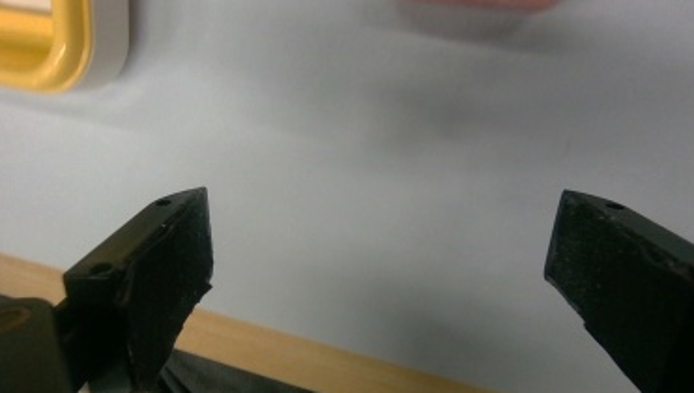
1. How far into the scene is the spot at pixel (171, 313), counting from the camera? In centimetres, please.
That's 7.4 centimetres.
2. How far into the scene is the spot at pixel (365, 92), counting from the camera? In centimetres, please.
That's 15.2 centimetres.
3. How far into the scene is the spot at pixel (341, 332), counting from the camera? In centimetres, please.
That's 18.3 centimetres.
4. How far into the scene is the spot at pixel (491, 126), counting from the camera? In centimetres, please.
That's 14.8 centimetres.
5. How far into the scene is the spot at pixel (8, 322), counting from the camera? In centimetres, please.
That's 5.6 centimetres.
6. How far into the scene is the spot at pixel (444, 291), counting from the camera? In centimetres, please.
That's 16.9 centimetres.
